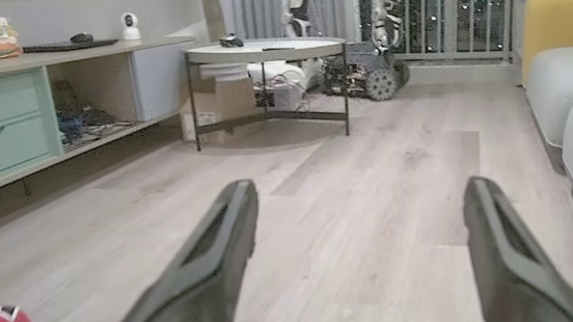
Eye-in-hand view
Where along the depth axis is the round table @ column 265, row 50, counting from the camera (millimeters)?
Approx. 2326 millimeters.
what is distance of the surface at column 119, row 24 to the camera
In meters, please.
Approx. 2.721 meters.
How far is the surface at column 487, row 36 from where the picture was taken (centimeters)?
Approx. 374.8 centimeters.
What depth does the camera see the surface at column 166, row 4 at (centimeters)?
Approx. 304.6 centimeters.
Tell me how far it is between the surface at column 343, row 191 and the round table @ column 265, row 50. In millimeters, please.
Approx. 830 millimeters.
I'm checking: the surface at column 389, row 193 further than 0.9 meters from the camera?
Yep.
